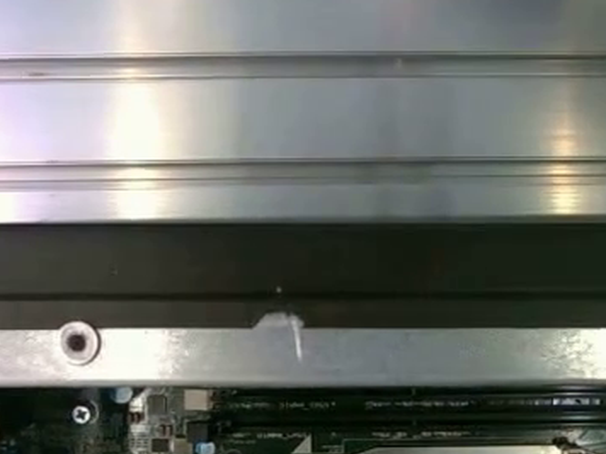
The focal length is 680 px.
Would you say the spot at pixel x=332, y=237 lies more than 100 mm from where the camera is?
Nope.

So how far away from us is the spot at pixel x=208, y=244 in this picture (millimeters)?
78

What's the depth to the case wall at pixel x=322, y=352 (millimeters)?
77

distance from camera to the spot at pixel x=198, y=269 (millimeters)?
77

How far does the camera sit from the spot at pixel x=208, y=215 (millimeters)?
260

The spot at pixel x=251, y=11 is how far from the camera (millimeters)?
262

